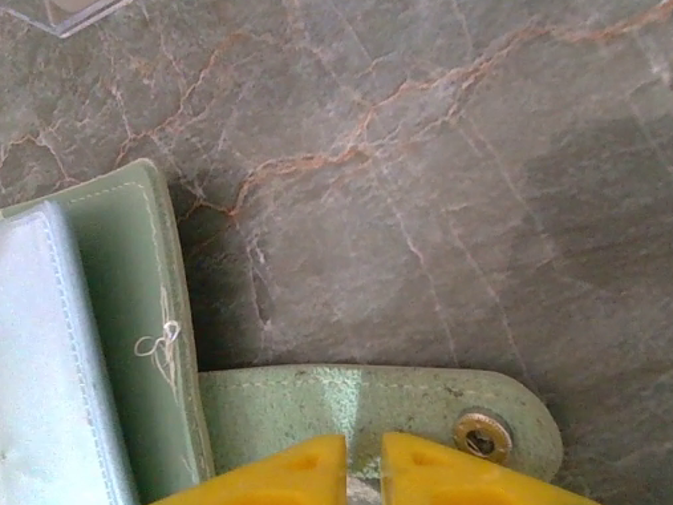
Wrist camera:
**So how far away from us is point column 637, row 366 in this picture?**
Roughly 0.073 metres.

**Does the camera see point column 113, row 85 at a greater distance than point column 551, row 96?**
yep

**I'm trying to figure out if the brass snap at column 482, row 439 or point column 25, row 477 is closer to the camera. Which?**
The nearer one is the brass snap at column 482, row 439.

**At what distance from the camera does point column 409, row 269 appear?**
It's 0.088 metres away.

